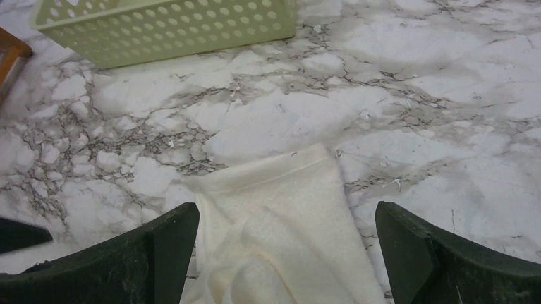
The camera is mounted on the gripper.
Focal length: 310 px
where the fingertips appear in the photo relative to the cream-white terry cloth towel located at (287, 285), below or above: Above.
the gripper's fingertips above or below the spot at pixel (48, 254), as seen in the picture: Above.
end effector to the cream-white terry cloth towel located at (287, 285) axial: 0.6 centimeters.
